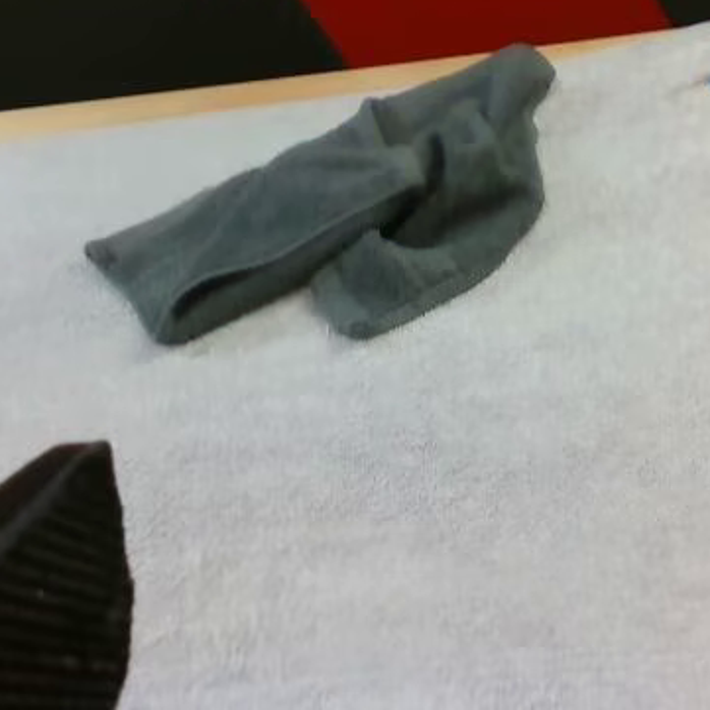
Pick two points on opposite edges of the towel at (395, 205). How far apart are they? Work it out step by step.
Physical span: about 25.0 cm
Opposite edges: (149, 332), (534, 134)
Span in pixels = sqrt((534 - 149)^2 + (332 - 134)^2) = 433 px
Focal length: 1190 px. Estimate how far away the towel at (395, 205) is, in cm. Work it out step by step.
Distance from the camera = focal length * physical span / span in pixels = 1190 * 25.0 / 433 = 68.7 cm
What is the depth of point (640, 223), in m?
0.638
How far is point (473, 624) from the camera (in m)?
0.456
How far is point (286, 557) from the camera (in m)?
0.495
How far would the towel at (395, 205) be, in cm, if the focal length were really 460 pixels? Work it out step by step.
Distance from the camera = focal length * physical span / span in pixels = 460 * 25.0 / 433 = 26.6 cm
